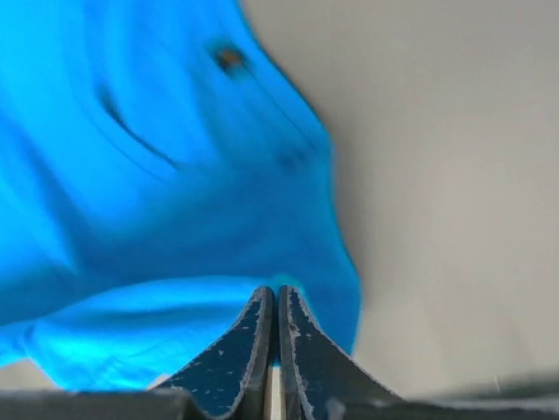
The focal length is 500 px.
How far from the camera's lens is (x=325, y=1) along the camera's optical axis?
0.24m

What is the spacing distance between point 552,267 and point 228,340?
23.0cm

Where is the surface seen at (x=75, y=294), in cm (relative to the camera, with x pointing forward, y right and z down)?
(36.0, -14.7, 6.1)

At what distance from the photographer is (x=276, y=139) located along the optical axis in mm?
276

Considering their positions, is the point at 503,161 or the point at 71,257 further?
the point at 71,257

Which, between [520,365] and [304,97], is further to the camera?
[520,365]

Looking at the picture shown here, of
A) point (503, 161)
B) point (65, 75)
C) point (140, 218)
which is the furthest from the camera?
point (140, 218)

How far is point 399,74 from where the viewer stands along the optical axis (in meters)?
0.25

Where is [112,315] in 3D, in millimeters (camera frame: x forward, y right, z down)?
(339, -114, 72)

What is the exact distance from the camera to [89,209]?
0.34 metres

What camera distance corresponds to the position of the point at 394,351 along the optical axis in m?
0.32

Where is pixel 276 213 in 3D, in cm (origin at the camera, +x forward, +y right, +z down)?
(29.6, -0.2, 0.2)

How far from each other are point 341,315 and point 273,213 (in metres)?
0.08

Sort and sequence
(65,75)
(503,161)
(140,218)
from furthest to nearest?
1. (140,218)
2. (65,75)
3. (503,161)

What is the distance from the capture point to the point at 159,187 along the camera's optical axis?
0.31m

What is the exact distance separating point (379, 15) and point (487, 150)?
85mm

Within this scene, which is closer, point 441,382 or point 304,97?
point 304,97

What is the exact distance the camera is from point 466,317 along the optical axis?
0.29 metres

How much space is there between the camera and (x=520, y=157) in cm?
24.6

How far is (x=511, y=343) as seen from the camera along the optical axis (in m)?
0.29

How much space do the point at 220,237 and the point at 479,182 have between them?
0.15 m

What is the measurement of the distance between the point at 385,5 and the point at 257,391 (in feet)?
0.69

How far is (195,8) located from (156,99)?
5.6 centimetres
